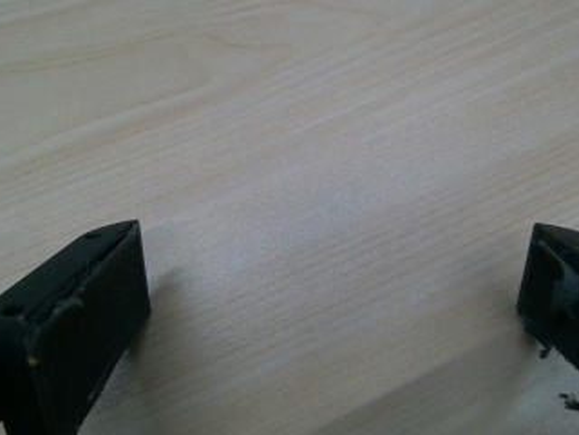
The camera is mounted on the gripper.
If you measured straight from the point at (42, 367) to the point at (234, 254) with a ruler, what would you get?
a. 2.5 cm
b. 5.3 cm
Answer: b
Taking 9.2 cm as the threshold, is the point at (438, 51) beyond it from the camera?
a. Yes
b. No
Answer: a
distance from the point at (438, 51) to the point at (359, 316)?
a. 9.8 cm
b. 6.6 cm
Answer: a
